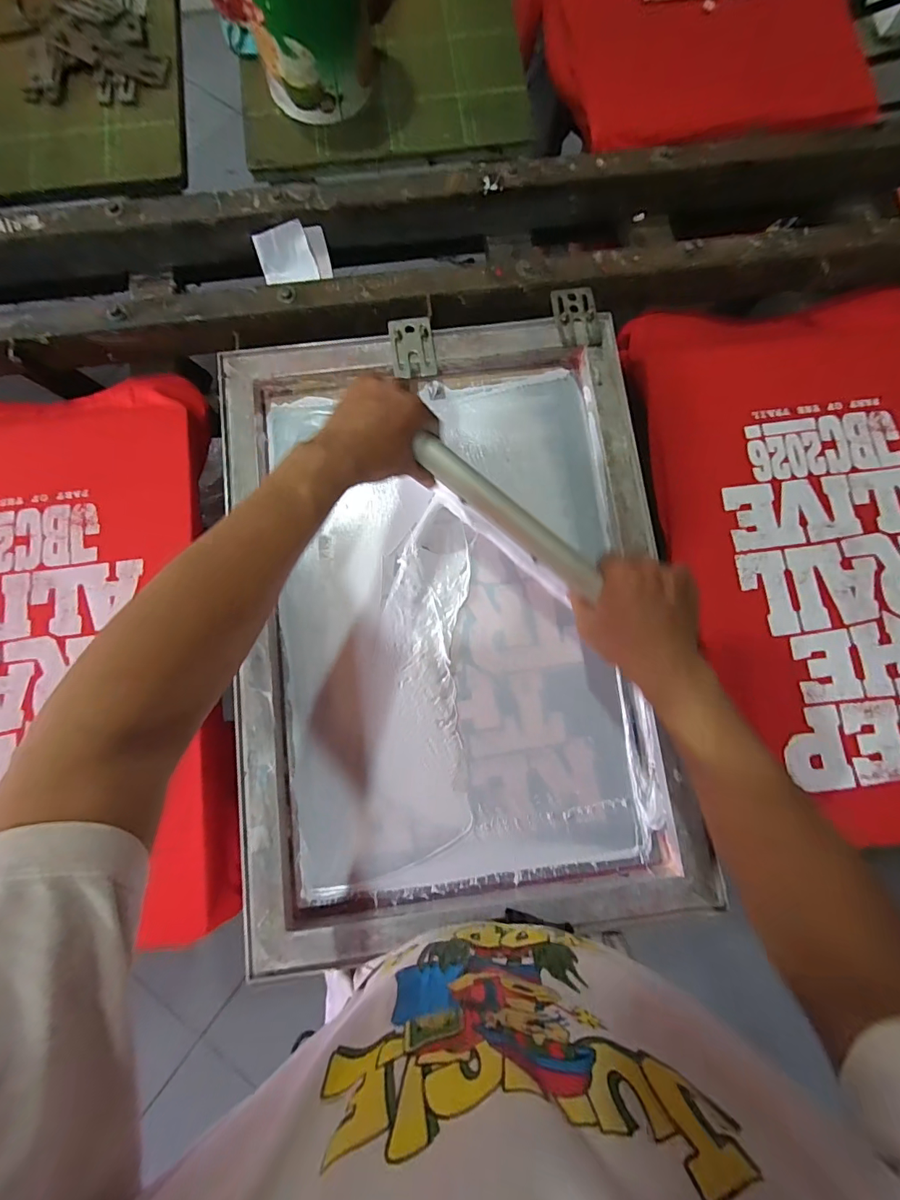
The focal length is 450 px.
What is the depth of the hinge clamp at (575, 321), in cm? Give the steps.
Opposite edges: (569, 288), (582, 348)
Actual size ≈ 7.4 cm
Apparent size = √((582 - 569)² + (348 - 288)²) = 61 px
Distance = focal length · actual size / apparent size = 450 · 7.4 / 61 = 54.6 cm
